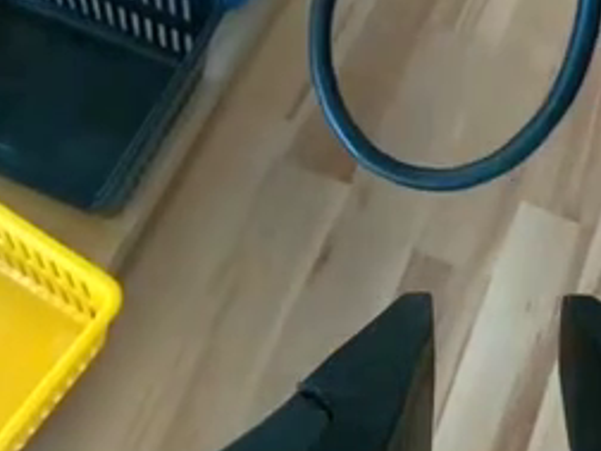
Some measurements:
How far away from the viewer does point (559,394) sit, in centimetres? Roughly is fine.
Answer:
It's about 38 centimetres away.
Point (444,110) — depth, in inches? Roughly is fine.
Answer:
The depth is 17 inches.
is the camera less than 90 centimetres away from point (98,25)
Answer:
yes
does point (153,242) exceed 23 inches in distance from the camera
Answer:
no
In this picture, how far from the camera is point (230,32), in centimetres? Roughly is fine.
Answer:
Its depth is about 43 centimetres.
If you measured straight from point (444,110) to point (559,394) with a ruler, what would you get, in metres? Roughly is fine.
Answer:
My estimate is 0.17 metres.
